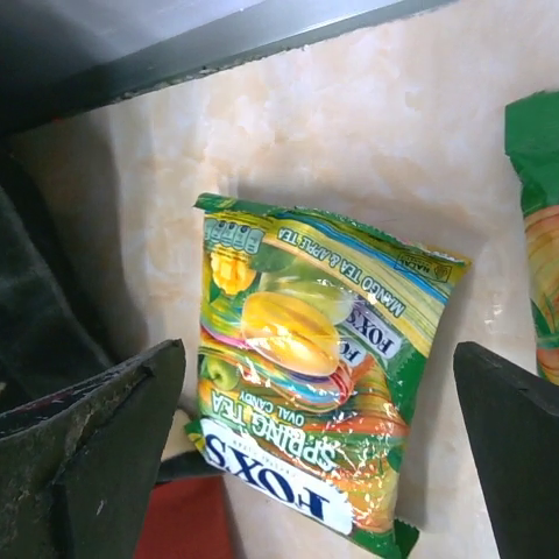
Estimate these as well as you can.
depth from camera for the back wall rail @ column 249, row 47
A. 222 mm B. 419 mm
A
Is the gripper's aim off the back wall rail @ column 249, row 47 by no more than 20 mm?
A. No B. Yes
A
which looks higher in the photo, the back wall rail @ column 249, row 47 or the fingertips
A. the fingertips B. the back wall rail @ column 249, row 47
B
